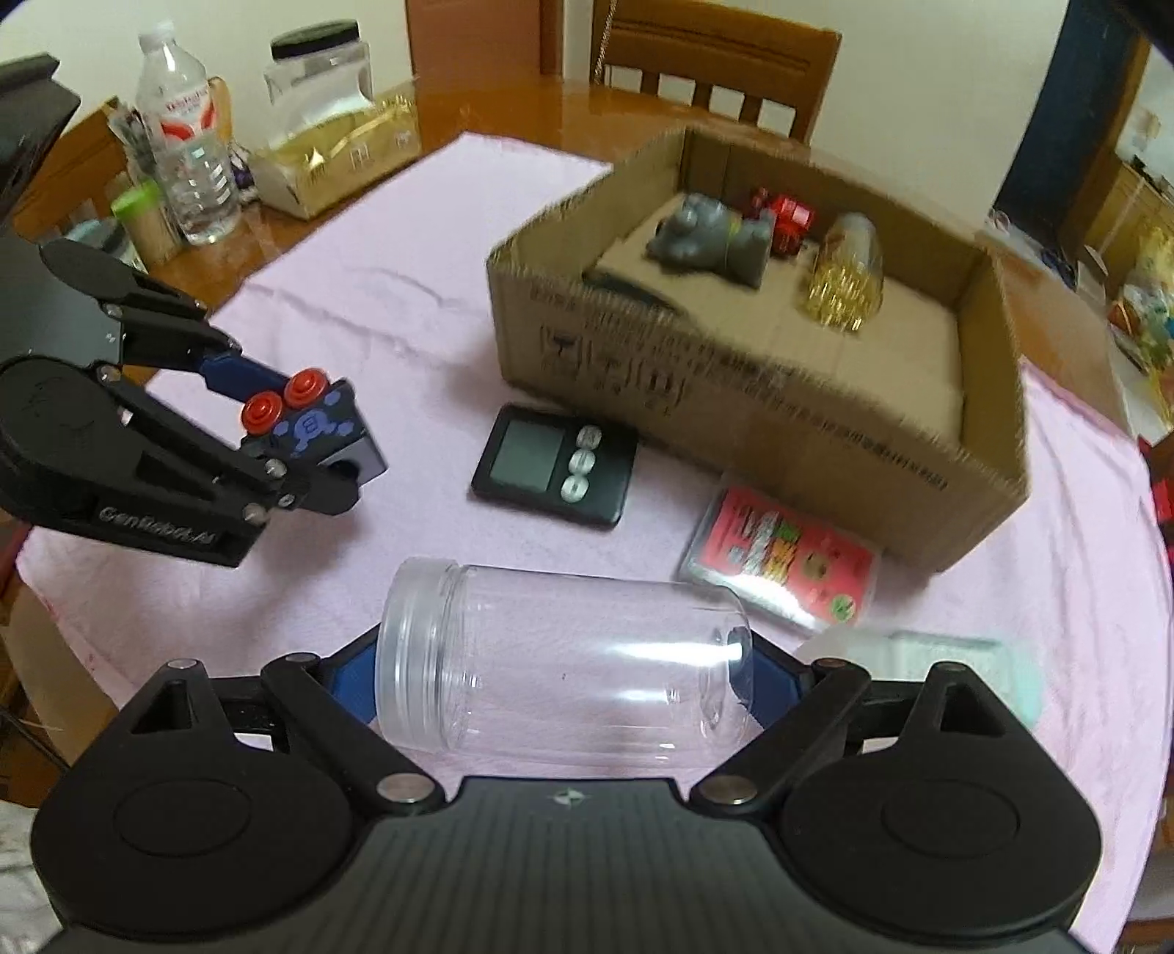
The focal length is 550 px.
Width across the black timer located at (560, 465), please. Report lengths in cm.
About 6.8 centimetres

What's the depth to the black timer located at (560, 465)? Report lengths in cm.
About 24.6 centimetres

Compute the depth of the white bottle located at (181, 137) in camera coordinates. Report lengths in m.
About 0.280 metres

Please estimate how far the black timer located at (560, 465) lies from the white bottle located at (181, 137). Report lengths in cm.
About 41.5 centimetres

